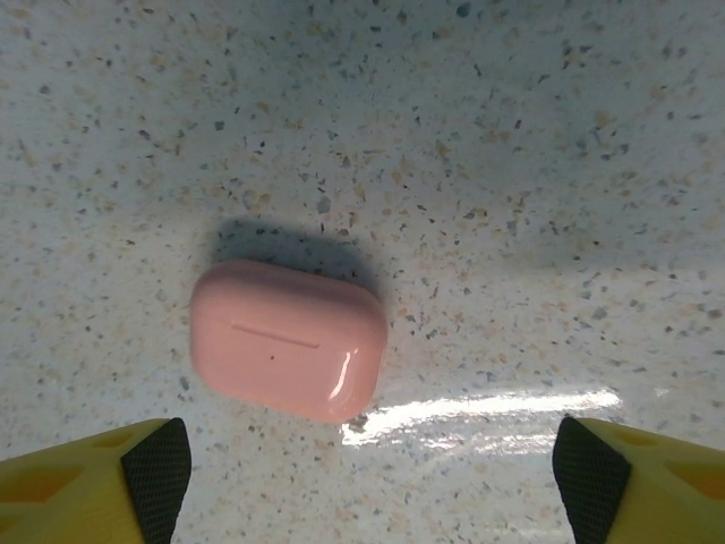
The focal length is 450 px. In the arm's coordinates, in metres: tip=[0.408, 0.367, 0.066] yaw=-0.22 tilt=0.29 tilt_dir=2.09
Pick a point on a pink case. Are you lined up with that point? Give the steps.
Pink case: pixel (287, 340)
Spot straight below the gripper: (400, 347)
Error right in the picture ≈ -0.029 m
Error up in the picture ≈ 0.009 m
Picture right, in the arm's axes = (cos(yaw), sin(yaw)) = (cos(-0.22), sin(-0.22)) = (0.976, -0.218)
Picture up, in the arm's axes = (-sin(yaw), cos(yaw)) = (0.218, 0.976)
Move = error right · picture right + error up · picture up = -0.029 · (0.976, -0.218) + 0.009 · (0.218, 0.976) = (-0.026, 0.015) m
Goal = tip + move = (0.408, 0.367) + (-0.026, 0.015) = (0.382, 0.382) m
Distance to move = √((-0.026)² + 0.015²) = 0.030 m
Lined up (within 0.02 m)? 0.030 ≥ 0.02, so no
